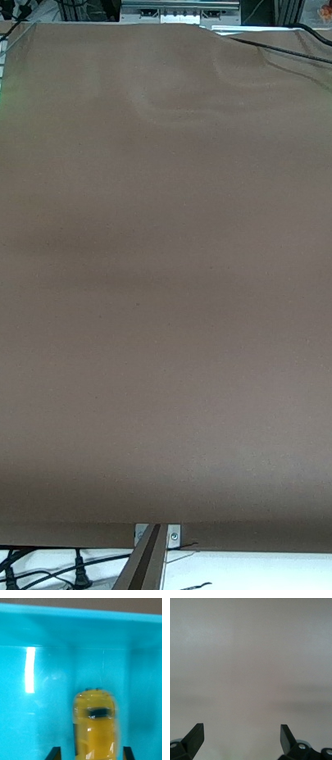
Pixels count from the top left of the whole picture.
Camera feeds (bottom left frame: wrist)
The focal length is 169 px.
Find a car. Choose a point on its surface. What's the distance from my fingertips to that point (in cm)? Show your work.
Where the fingertips would meet: pixel (91, 754), depth ≈ 16.4 cm
Car: pixel (94, 734), depth ≈ 16.0 cm
Forward = object depth - fingertip depth = 16.0 - 16.4 = -0.4 cm
Right of the fingertips ≈ 0.3 cm
Down from the fingertips ≈ -2.1 cm
Distance = sqrt(forward^2 + right^2 + down^2) = sqrt((-0.4)^2 + 0.3^2 + (-2.1)^2) = 2.2 cm
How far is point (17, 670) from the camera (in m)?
0.17
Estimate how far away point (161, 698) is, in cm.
21.1
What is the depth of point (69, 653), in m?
0.18
